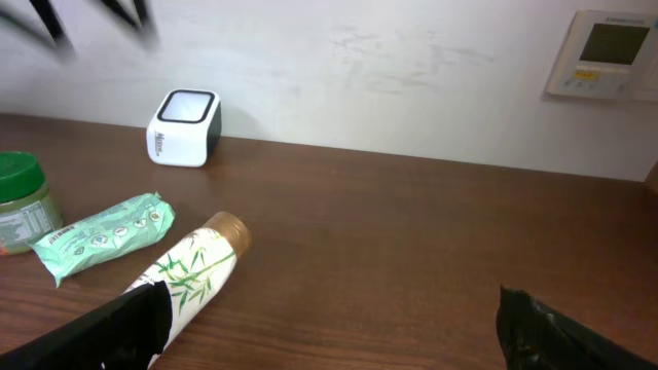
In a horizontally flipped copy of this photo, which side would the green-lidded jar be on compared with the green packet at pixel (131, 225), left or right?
Right.

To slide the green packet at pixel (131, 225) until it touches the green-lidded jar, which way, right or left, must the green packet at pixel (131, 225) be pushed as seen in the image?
Left.

